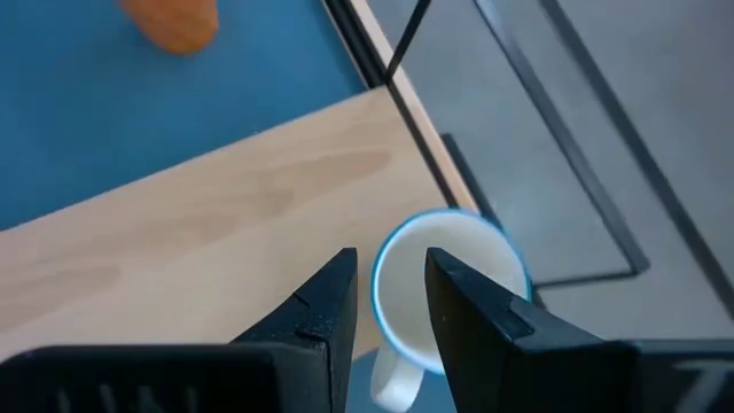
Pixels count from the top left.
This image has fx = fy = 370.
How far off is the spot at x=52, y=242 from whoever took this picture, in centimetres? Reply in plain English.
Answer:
I'd say 27.8cm.
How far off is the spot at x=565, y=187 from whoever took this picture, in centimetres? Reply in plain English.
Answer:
I'd say 121.7cm.
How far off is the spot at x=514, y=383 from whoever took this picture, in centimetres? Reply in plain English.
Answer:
I'd say 6.0cm.
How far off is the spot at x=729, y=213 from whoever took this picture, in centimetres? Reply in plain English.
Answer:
I'd say 136.1cm.
